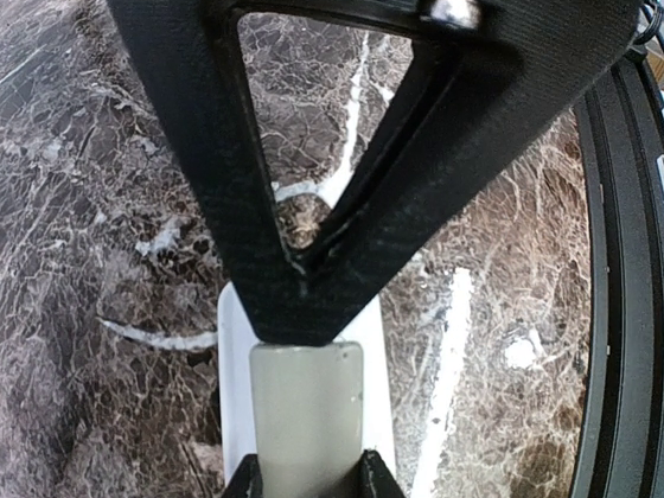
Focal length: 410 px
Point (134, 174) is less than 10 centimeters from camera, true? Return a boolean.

False

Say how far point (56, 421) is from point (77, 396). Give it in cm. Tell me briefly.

Estimated: 1.3 centimeters.

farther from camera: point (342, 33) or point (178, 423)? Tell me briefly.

Point (342, 33) is deeper.

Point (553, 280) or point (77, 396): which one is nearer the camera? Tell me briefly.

Pretty sure it's point (77, 396).

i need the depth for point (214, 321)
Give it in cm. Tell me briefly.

That's 13.0 centimeters.

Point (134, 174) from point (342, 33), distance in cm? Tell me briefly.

12.5 centimeters

